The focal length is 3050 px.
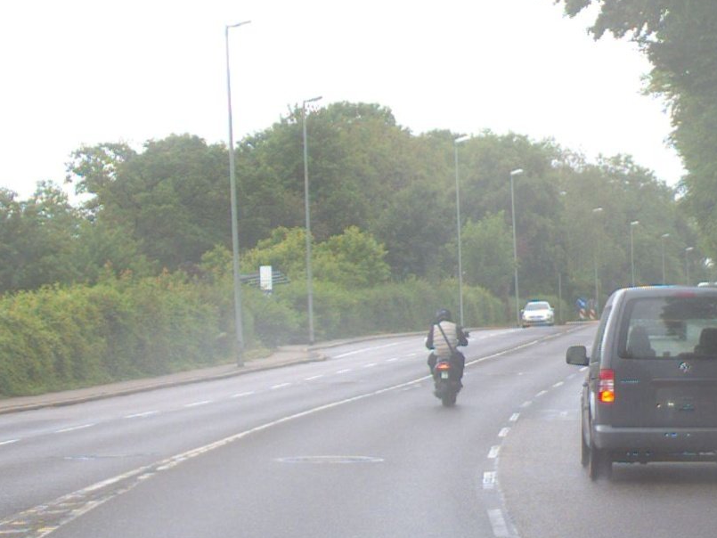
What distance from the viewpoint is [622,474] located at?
91.1 feet

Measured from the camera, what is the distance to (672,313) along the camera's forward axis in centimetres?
2751

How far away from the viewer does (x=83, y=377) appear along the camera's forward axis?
2681 inches

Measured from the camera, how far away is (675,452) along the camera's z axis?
28.0 metres

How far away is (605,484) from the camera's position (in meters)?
26.4

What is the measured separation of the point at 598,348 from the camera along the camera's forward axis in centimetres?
3021

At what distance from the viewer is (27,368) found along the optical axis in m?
65.4

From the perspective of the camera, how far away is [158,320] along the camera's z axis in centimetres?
7951

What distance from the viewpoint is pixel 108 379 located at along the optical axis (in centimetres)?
6960
